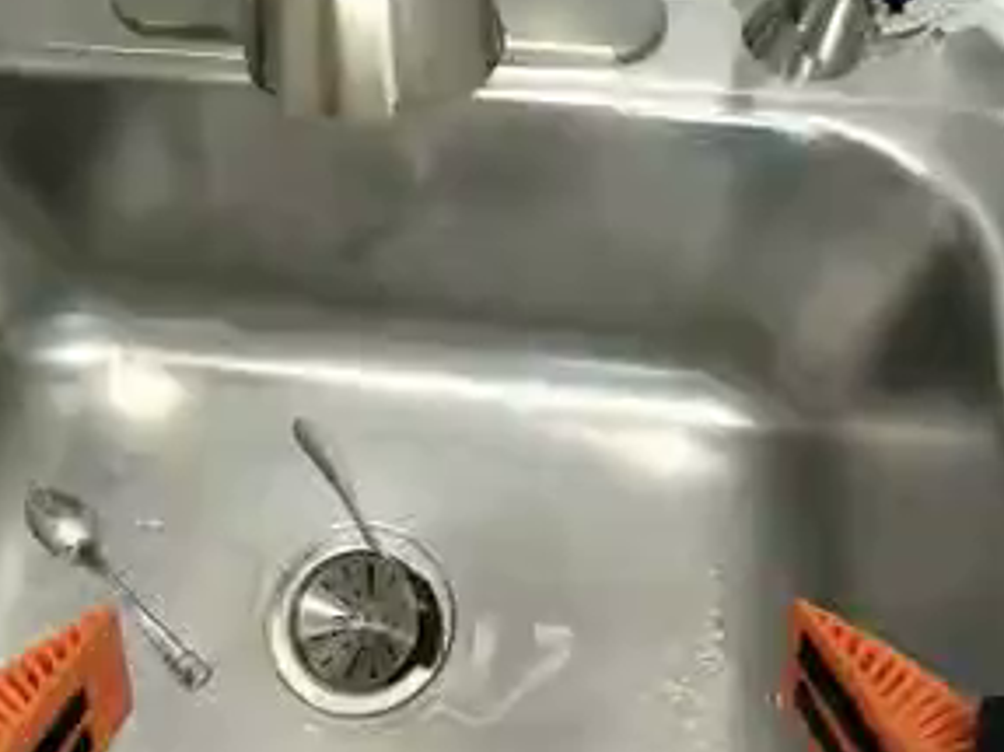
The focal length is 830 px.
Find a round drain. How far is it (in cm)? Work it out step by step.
Pixel: (365, 613)
Edges: (274, 655), (447, 597)
Span in pixels = √((447 - 274)² + (655 - 597)²) = 182 px
Actual span ≈ 10.8 cm
Distance = focal length · actual span / span in pixels = 830 · 10.8 / 182 = 49.3 cm
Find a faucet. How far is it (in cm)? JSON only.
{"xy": [372, 19], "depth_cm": 15.1}
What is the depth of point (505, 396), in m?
0.545
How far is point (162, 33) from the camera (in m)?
0.390
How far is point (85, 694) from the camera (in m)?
0.163
